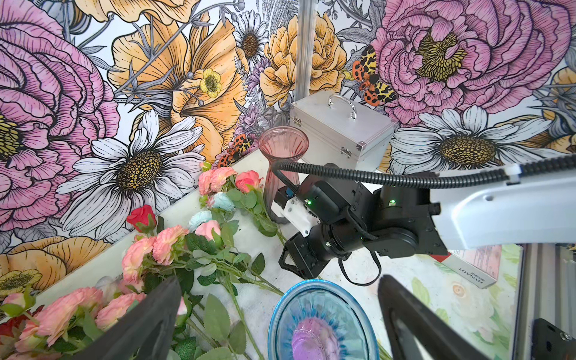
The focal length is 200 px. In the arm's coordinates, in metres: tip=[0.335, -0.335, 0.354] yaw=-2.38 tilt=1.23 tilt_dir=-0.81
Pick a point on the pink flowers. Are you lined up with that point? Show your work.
Pink flowers: pixel (162, 242)
Going straight down, the gripper lands at: (282, 336)
Error right in the picture ≈ -0.228 m
Error up in the picture ≈ 0.150 m
Picture right, in the arm's axes = (cos(yaw), sin(yaw)) = (cos(-2.38), sin(-2.38)) = (-0.724, -0.690)
Picture up, in the arm's axes = (-sin(yaw), cos(yaw)) = (0.690, -0.724)
Move = error right × picture right + error up × picture up = -0.228 × (-0.724, -0.690) + 0.150 × (0.690, -0.724) = (0.269, 0.049) m
Target = tip + move = (0.335, -0.335) + (0.269, 0.049) = (0.604, -0.286) m
Distance to move = √(0.269² + 0.049²) = 0.273 m
Lined up (within 0.02 m)? 0.273 ≥ 0.02, so no
